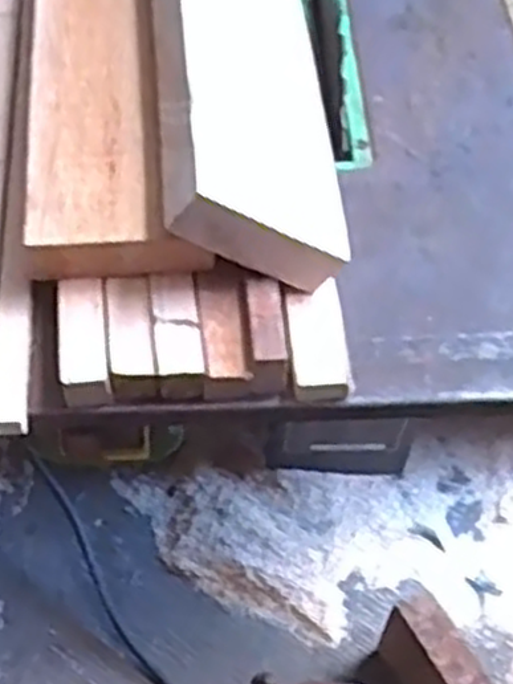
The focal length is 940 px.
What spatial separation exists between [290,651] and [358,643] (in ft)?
0.149

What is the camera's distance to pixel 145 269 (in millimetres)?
449

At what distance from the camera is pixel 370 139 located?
0.549 metres

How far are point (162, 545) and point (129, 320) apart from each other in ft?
0.837

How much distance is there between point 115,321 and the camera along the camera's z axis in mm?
442

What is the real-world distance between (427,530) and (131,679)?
23.2 centimetres

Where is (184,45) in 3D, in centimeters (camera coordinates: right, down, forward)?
(-3.5, -14.1, 47.4)

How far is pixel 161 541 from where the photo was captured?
0.650 meters

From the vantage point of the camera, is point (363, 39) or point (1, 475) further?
point (1, 475)

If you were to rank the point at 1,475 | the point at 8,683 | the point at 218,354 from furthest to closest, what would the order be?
the point at 1,475 → the point at 8,683 → the point at 218,354

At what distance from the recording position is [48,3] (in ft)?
1.742

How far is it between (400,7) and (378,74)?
65 mm

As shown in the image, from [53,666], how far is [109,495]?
13.1 centimetres

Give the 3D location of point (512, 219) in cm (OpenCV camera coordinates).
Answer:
(13.3, -6.2, 51.7)

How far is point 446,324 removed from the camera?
47.5 cm

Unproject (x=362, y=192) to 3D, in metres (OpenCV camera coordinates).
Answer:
(0.056, -0.079, 0.529)

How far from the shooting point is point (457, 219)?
518mm

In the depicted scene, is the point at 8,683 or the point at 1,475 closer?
the point at 8,683

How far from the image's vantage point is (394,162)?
21.27 inches

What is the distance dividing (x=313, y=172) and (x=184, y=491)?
0.936 feet

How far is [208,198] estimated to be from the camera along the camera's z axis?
1.352 feet

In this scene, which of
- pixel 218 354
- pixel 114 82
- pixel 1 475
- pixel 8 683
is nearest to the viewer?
pixel 218 354

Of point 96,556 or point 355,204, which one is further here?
point 96,556
